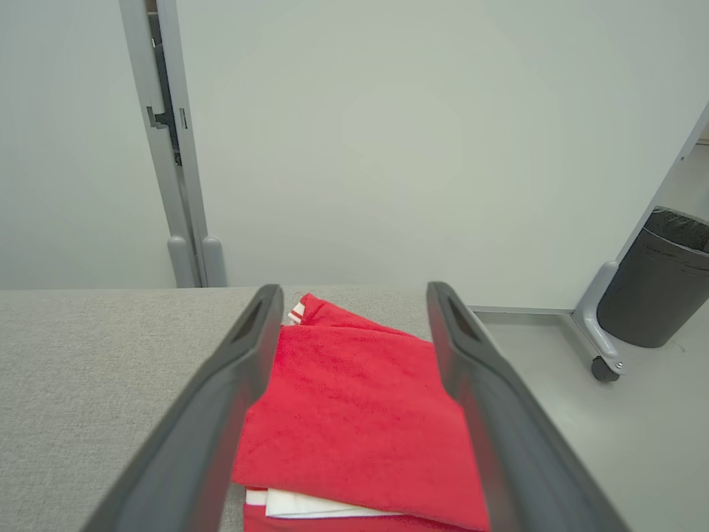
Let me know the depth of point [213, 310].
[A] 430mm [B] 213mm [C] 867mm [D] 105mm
[A]

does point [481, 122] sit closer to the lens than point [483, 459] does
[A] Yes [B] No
[B]

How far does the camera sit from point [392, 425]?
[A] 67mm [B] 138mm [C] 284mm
[C]

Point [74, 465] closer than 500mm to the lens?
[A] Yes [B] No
[A]

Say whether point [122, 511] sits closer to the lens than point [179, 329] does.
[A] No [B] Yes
[B]

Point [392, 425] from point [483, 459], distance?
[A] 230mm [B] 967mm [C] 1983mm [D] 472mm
[A]

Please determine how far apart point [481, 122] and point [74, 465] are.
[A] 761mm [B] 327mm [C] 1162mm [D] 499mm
[A]

